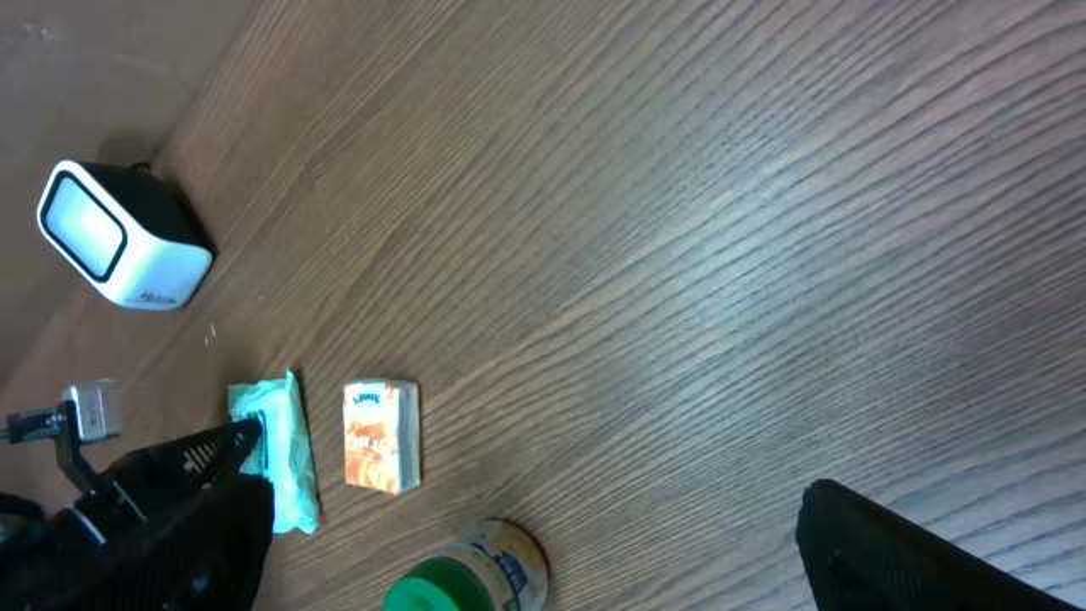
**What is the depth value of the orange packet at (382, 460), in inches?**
~15.0 in

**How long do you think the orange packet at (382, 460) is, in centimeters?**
~7.6 cm

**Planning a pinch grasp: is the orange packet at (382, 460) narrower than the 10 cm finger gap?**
yes

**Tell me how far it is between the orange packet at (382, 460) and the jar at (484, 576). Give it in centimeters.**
~11.6 cm

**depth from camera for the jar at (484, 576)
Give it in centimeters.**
~30.7 cm

